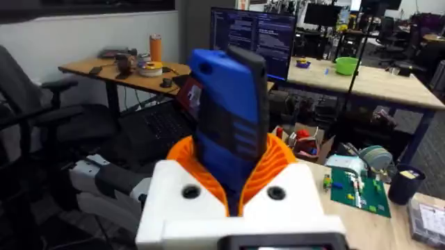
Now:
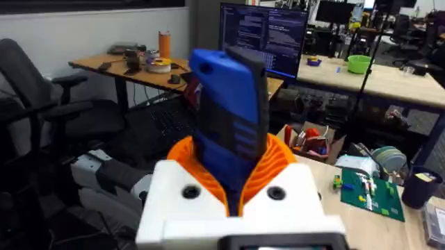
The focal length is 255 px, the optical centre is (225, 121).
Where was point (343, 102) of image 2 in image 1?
[332, 103]
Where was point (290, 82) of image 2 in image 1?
[280, 84]
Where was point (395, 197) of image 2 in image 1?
[382, 194]
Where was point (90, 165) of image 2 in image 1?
[88, 170]
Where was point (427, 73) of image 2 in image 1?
[411, 74]
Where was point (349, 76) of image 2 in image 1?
[337, 78]
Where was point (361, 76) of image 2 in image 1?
[349, 77]
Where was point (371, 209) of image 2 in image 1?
[360, 206]
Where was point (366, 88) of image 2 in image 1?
[353, 89]
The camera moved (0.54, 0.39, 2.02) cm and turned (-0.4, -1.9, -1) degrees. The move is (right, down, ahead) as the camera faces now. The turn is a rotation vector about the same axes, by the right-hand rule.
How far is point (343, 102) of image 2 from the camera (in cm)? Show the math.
Match in image 1: (332, 103)
Lens distortion: small
Without the rotation = (332, 103) rotated by (0.4, 1.9, 1) degrees = (342, 103)
Parallax in x = 342 - 343 = -1 px, too small to triangulate
Depth ≈ 301.4 cm
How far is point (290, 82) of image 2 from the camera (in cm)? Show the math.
Match in image 1: (280, 84)
Lens distortion: small
Without the rotation = (280, 84) rotated by (0.4, 1.9, 1) degrees = (290, 83)
Parallax in y = 83 - 82 = 1 px, too small to triangulate
Depth ≈ 213.8 cm
